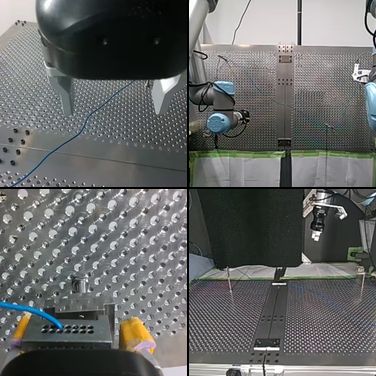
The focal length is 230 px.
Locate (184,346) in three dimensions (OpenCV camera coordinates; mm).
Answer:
(120, 85, 318)

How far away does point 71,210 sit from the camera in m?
0.22

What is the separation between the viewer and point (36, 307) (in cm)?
26.9

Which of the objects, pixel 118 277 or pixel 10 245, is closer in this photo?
pixel 10 245

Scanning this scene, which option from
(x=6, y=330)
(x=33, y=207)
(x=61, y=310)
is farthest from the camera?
(x=6, y=330)

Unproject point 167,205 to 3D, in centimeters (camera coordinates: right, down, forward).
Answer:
(6.8, -7.1, 22.4)

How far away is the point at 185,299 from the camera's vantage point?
0.28 meters

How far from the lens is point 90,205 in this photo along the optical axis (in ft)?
0.72

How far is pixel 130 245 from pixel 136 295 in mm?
61

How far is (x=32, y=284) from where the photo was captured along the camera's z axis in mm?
255

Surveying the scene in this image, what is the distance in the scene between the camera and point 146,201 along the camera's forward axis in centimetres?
22.0

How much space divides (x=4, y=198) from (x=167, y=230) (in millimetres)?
156

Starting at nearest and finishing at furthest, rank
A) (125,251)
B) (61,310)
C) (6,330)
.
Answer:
(61,310) < (125,251) < (6,330)

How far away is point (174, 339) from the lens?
310 mm

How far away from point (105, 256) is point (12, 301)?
118 millimetres

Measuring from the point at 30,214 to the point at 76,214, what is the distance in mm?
42

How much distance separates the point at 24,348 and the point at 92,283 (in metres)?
0.15

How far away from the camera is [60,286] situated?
25.9cm

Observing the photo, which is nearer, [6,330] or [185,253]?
[185,253]

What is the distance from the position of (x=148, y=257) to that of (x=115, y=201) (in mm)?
67

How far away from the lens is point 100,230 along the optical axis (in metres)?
0.23

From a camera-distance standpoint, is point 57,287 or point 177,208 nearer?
point 177,208

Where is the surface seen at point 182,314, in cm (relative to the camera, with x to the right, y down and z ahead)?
(10.8, 3.9, 29.2)
